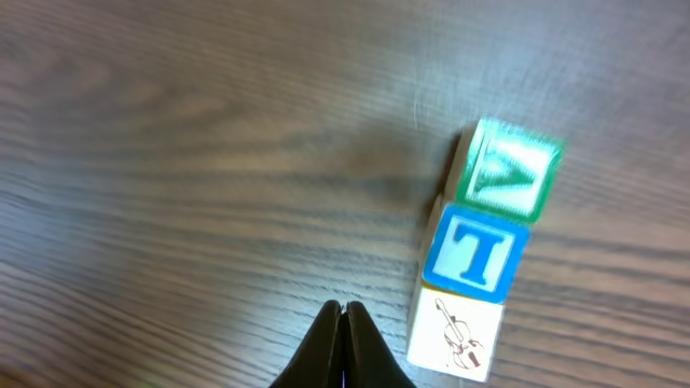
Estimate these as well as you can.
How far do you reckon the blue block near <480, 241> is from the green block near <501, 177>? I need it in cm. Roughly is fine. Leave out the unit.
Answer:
2
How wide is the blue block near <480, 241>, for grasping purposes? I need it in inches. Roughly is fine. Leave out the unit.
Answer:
1
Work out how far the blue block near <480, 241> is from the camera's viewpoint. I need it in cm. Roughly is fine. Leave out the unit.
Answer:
12
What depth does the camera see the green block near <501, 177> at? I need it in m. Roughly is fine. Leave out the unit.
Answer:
0.12
